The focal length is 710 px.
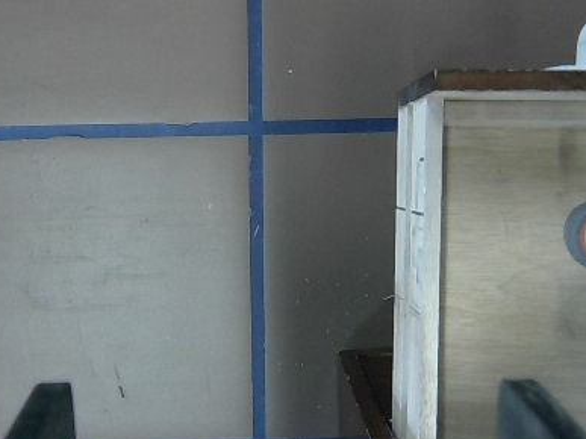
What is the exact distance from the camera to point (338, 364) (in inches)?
20.08

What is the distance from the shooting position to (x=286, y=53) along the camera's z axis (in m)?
0.481

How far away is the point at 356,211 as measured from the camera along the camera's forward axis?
0.502m

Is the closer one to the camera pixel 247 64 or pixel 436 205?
pixel 436 205

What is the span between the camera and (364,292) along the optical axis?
1.677ft

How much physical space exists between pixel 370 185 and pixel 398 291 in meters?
0.126

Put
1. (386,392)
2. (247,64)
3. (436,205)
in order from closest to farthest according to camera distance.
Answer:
1. (436,205)
2. (386,392)
3. (247,64)

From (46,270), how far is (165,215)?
0.310ft

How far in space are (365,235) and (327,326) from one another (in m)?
0.071

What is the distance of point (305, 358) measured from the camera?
515 millimetres

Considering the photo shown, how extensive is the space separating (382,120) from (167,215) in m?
0.163

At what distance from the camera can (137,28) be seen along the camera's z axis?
471 millimetres

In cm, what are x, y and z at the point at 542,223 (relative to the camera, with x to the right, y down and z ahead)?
(13.0, 0.2, 38.2)

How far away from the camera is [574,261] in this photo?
38.7 centimetres

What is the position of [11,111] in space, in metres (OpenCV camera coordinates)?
(-0.193, -0.075, 0.473)

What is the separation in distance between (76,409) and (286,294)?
176 millimetres

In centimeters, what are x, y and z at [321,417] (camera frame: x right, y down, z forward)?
(2.1, 14.5, 52.3)

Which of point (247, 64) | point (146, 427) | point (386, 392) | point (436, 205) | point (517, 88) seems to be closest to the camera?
point (517, 88)

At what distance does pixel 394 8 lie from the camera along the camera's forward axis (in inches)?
18.96

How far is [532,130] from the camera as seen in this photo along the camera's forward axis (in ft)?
1.209

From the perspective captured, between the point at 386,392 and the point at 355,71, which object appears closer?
the point at 386,392

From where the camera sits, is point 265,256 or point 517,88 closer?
point 517,88

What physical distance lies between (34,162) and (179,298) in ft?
0.458
